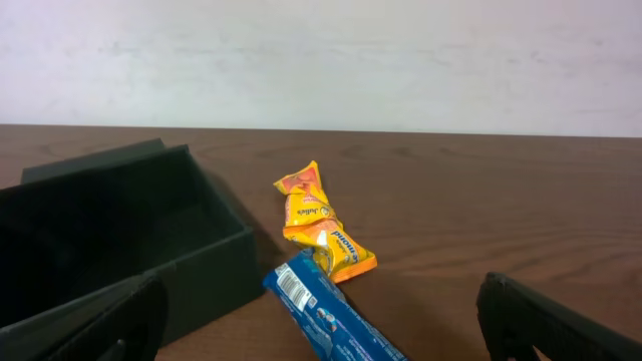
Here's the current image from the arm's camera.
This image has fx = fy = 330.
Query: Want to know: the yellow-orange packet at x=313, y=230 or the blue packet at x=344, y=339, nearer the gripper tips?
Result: The blue packet
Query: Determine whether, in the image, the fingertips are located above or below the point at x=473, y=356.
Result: Above
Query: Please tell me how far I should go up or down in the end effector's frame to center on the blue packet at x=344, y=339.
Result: Down 4.6 inches
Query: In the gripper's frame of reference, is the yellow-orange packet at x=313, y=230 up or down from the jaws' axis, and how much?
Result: Down 4.2 inches
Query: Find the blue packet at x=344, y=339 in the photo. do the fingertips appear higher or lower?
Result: Higher
